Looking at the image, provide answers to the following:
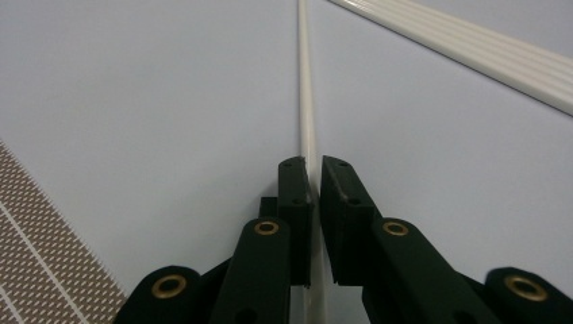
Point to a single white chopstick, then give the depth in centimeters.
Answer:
(307,101), 14.2 centimeters

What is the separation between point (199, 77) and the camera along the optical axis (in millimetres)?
151

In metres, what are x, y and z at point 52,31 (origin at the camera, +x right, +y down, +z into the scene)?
(-0.139, -0.078, 0.173)

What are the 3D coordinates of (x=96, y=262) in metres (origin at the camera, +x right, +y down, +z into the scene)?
(-0.067, 0.035, 0.102)

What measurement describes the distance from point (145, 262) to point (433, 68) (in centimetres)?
16.2

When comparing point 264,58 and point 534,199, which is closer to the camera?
point 534,199

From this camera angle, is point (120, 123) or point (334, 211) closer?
point (334, 211)

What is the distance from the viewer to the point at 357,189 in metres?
0.08

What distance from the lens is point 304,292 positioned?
8.3 cm

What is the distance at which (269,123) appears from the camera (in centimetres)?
13.6

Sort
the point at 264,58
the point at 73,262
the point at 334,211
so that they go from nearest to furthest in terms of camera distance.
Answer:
the point at 334,211
the point at 73,262
the point at 264,58

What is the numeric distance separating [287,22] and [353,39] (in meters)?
0.04

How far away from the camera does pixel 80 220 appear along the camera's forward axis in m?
0.11

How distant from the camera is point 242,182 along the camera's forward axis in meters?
0.12

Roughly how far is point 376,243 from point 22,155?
149mm

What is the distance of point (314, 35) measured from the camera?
0.556ft

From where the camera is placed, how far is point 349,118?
13.7 cm

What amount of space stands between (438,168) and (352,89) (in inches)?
2.17
